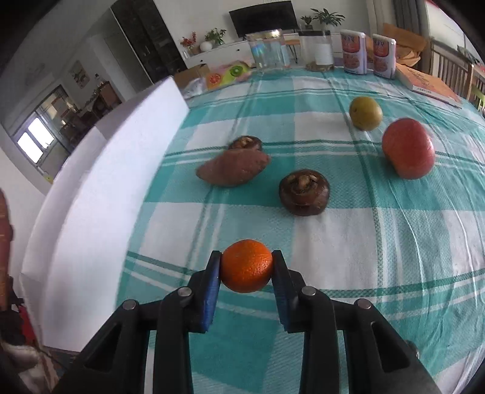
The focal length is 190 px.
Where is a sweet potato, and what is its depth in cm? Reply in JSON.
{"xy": [235, 167], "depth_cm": 18.3}
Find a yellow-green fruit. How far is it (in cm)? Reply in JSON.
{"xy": [366, 112], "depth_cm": 18.0}
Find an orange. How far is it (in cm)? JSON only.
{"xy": [246, 263], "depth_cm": 10.7}
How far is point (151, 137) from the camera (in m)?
0.26
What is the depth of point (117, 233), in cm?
19.7
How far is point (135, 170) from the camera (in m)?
0.23
